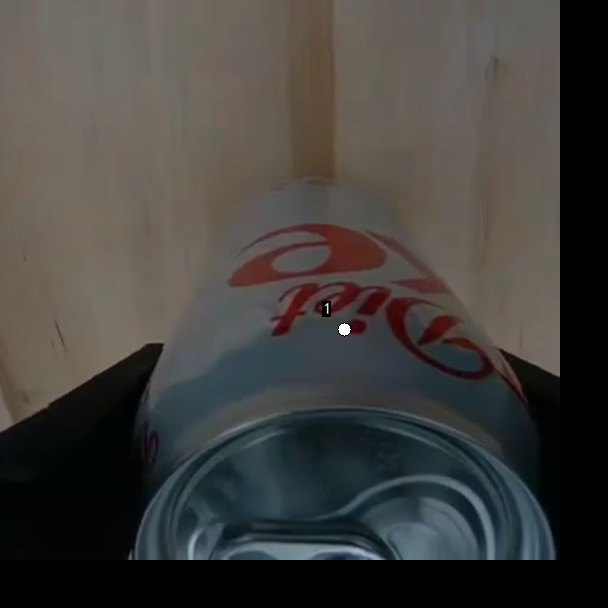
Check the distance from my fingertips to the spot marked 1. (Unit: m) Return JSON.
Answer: {"answer_m": 0.045}
